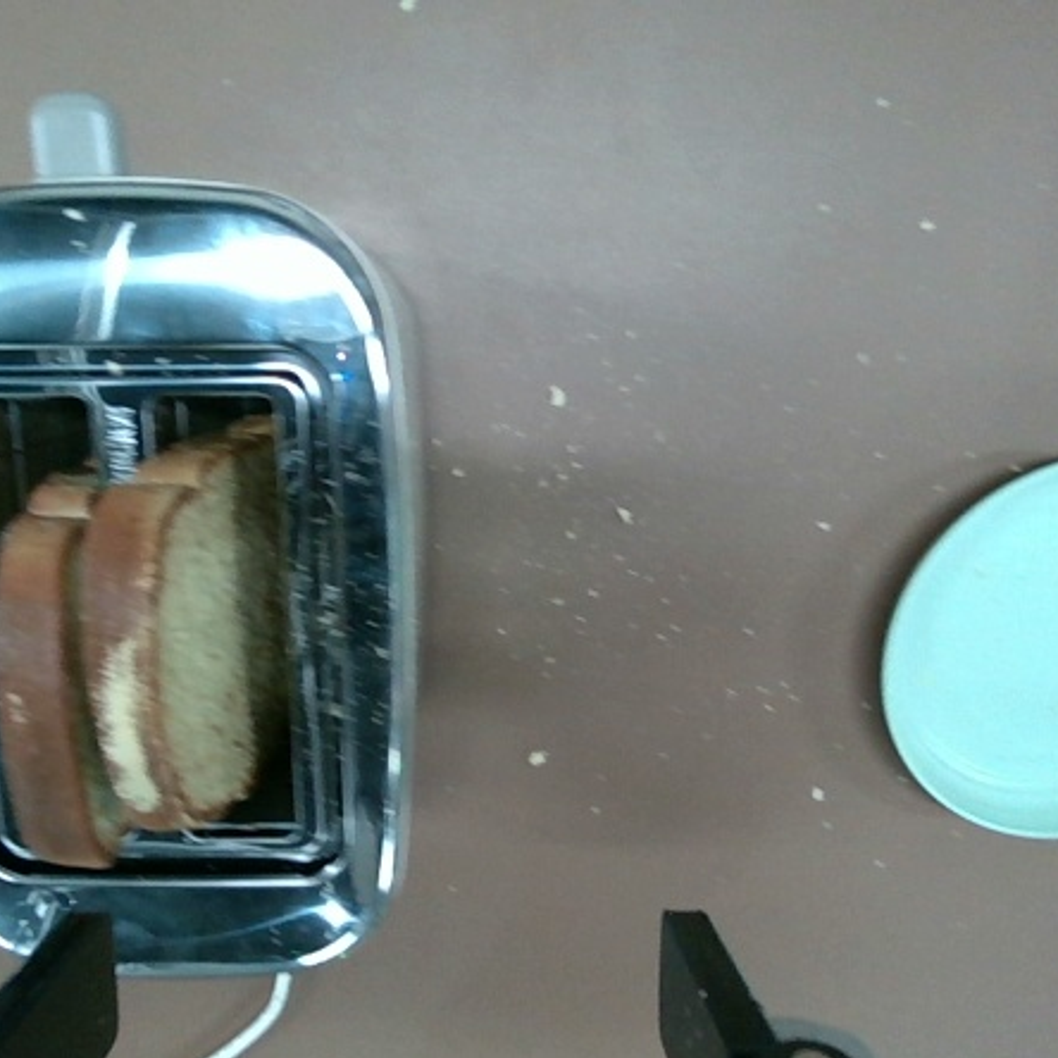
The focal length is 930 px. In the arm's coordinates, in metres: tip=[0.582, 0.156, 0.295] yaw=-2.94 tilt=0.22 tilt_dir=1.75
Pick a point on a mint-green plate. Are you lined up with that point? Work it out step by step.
Mint-green plate: at (1042, 680)
Spot straight below the gripper: (416, 664)
Error right in the image ≈ 0.312 m
Error up in the image ≈ -0.085 m
Image right, in the arm's axes = (cos(yaw), sin(yaw)) = (cos(-2.94), sin(-2.94)) = (-0.980, -0.200)
Image up, in the arm's axes = (-sin(yaw), cos(yaw)) = (0.200, -0.980)
Move = error right · image right + error up · image up = 0.312 · (-0.980, -0.200) + (-0.085) · (0.200, -0.980) = (-0.323, 0.021) m
Goal = tip + move = (0.582, 0.156) + (-0.323, 0.021) = (0.259, 0.177) m
Length of the move = √((-0.323)² + 0.021²) = 0.324 m
Lined up (within 0.02 m)? 0.324 ≥ 0.02, so no
